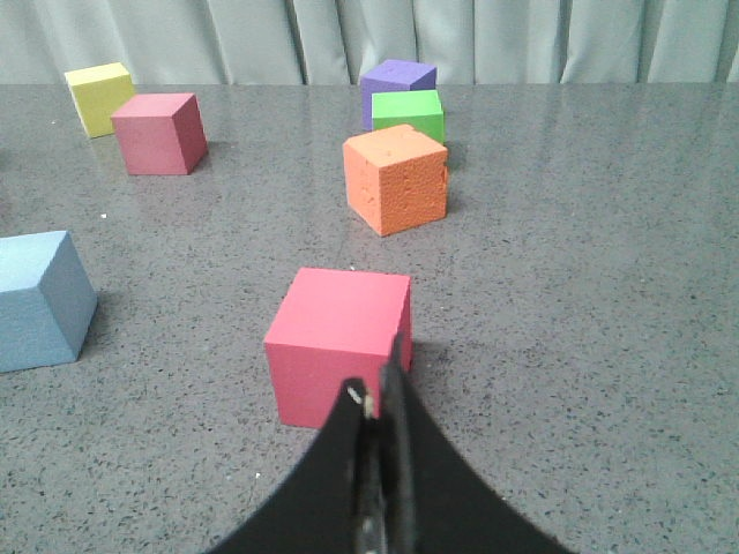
In the real scene, point (734, 100) and point (373, 209) are separated by 460 millimeters, point to point.
In this image, the depth of point (263, 382) is roughly 327 millimeters.
From where the picture was taken, point (349, 425) is about 91 millimeters away.
From the camera's viewpoint, the farther of point (734, 100) and point (373, 209) is point (734, 100).
The estimated depth of point (356, 171) from the camera is 450 millimeters.
The depth offset of point (422, 236) relative to point (673, 449) is 165 millimeters.
